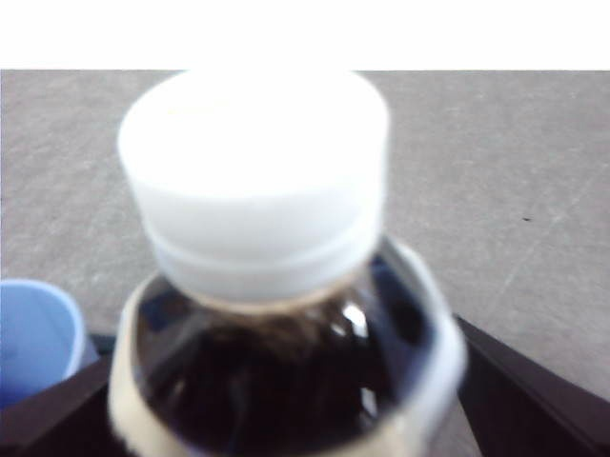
Query: Ignoring left-right and up-down, how far ahead of the fingers along the approach axis is the bottle @ column 258, row 190? Answer in a sentence.
Result: It's 0.7 cm.
Query: You're looking through the wrist camera. How would you move to aim straight at the bottle @ column 258, row 190? Answer in a sentence.
Result: That's 1.5 cm to the left and 4.0 cm up.
